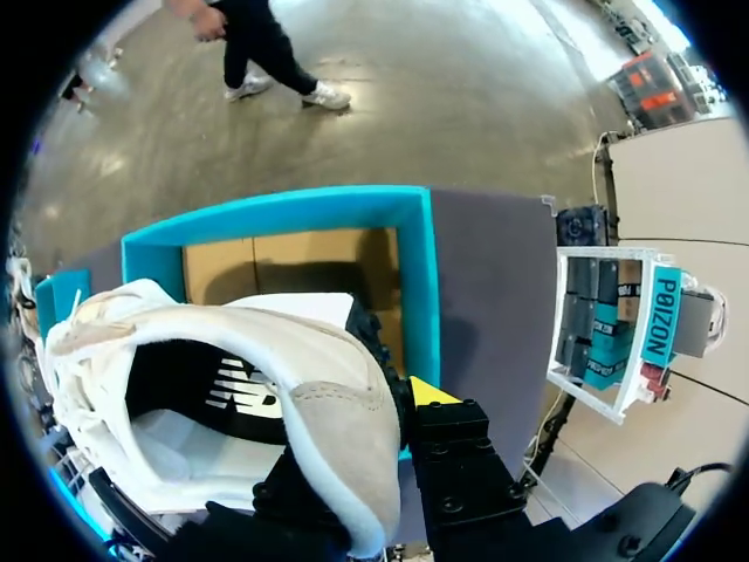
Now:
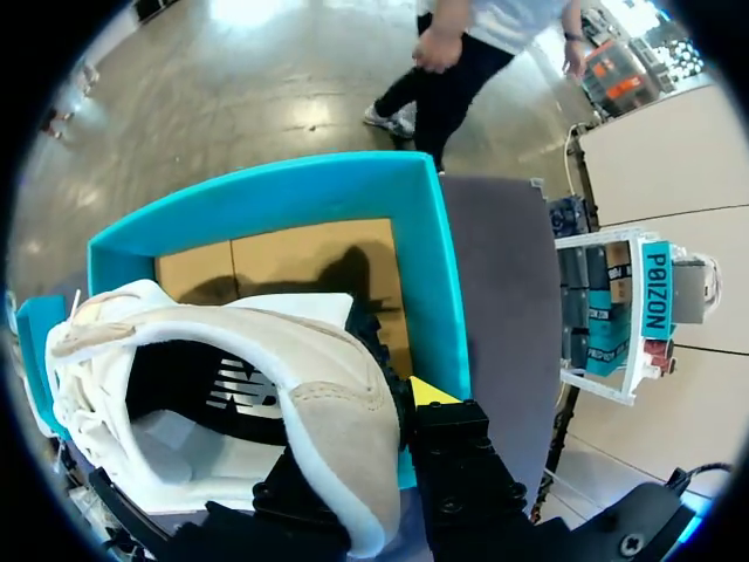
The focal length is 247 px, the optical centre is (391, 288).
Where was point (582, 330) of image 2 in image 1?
[585, 341]
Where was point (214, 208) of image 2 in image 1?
[240, 220]
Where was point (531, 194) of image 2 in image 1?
[540, 212]
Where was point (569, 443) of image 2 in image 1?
[557, 448]
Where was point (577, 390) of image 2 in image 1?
[573, 398]
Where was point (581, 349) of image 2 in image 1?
[581, 359]
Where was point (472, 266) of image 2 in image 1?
[469, 277]
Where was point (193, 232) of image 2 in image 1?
[221, 232]
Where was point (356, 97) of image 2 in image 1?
[387, 85]
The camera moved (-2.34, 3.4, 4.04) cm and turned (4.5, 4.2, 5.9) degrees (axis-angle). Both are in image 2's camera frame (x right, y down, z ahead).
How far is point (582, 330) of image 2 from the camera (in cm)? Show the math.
Same point in image 1: (585, 341)
Lens distortion: too large to triangulate
Depth by eye ~ 102.0 cm
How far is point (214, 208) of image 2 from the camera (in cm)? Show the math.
Same point in image 1: (240, 220)
Lens distortion: too large to triangulate
Depth by eye ~ 17.4 cm
